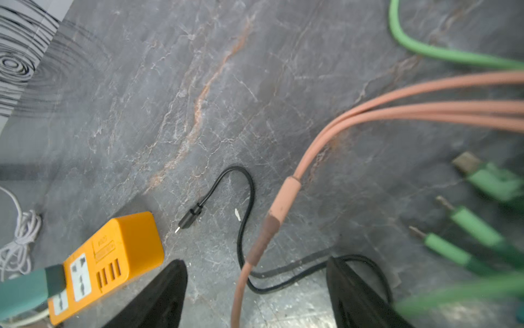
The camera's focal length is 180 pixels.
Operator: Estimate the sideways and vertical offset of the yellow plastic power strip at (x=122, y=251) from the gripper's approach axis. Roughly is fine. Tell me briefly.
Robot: You'd move 10 cm left and 4 cm down.
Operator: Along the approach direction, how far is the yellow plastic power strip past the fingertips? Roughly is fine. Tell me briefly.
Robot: Roughly 4 cm.
